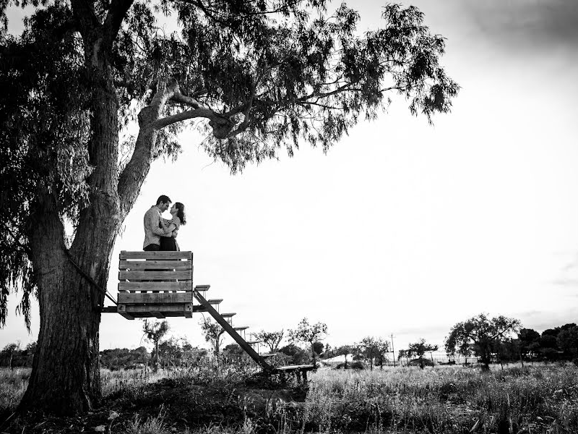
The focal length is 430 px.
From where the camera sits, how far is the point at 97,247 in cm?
659

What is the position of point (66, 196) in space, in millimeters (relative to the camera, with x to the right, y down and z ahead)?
(-3287, -305, 6286)

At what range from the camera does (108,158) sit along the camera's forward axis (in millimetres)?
7107

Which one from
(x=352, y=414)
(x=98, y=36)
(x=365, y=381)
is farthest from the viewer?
(x=365, y=381)

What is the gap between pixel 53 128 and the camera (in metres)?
6.23

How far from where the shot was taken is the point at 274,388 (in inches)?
304

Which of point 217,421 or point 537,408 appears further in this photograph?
point 537,408

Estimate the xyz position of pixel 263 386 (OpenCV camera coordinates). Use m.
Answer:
(-0.46, 3.02, 7.69)

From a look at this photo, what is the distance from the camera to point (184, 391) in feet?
21.3

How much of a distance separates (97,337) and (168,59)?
17.5 feet

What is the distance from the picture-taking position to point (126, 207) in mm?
7375

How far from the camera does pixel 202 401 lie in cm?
603

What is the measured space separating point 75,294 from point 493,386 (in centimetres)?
801

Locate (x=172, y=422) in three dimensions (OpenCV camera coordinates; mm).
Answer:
(-1452, 2544, 5320)

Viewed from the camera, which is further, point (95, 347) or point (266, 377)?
point (266, 377)

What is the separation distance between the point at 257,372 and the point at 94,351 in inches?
138

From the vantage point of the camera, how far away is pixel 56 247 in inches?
249

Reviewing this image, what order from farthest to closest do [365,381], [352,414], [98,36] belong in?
[365,381], [98,36], [352,414]

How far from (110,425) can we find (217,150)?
764cm

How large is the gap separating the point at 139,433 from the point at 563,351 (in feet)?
121

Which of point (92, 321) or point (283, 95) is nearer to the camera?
point (92, 321)

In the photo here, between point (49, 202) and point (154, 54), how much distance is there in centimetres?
377

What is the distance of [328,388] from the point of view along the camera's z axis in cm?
824
